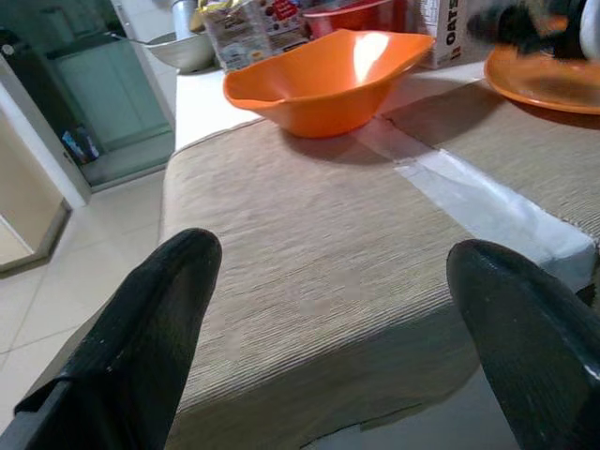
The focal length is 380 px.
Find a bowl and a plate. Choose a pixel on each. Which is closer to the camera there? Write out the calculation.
Bowl: at (349, 14), depth ≈ 42.6 cm
Plate: at (538, 80), depth ≈ 34.9 cm
Comparison: 34.9 < 42.6
Closer: plate
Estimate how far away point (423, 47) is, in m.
0.330
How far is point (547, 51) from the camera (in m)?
0.295
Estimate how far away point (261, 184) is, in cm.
31.9
